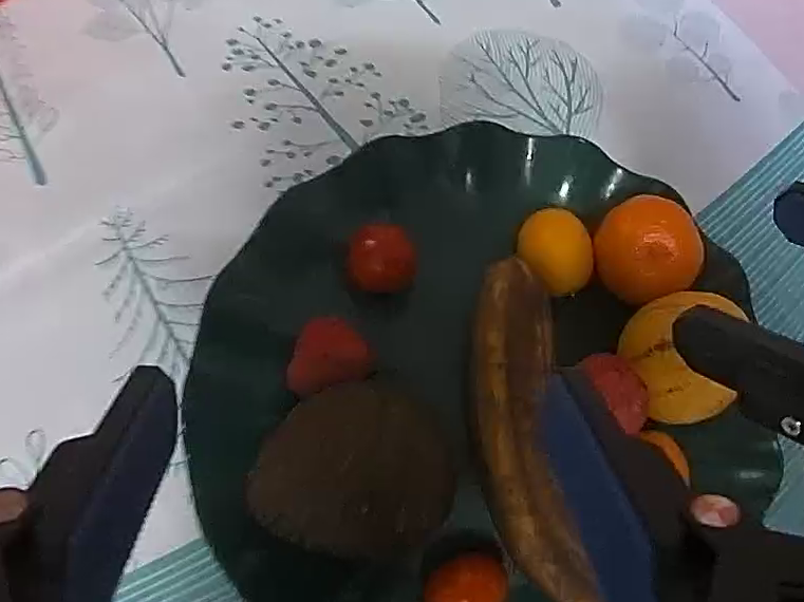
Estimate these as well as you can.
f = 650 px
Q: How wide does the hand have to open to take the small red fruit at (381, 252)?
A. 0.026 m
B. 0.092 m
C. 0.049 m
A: A
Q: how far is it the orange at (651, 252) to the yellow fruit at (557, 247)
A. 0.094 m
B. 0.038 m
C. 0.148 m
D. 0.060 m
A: B
